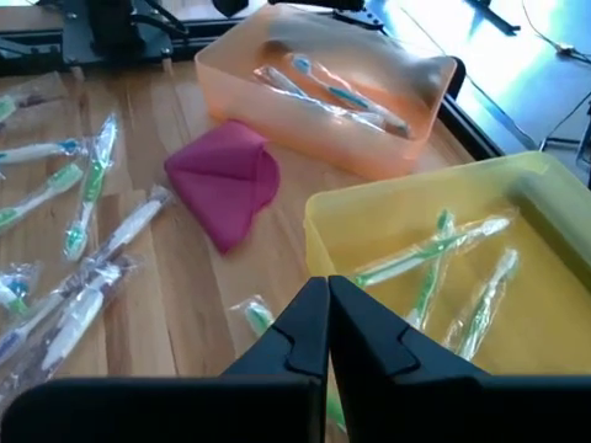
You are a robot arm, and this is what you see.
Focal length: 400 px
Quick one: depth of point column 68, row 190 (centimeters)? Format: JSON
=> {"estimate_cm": 36.9}
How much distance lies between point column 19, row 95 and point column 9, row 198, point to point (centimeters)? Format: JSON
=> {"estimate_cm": 14.9}
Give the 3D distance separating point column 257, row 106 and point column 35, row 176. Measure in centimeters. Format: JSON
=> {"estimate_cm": 22.6}
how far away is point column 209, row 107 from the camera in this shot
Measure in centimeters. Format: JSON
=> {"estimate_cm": 44.9}
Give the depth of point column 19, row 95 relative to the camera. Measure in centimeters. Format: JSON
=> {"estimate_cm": 43.3}
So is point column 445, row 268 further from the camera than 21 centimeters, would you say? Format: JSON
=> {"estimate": true}
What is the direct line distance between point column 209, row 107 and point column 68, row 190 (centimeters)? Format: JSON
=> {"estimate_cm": 17.2}
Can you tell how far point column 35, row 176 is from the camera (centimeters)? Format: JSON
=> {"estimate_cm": 37.4}
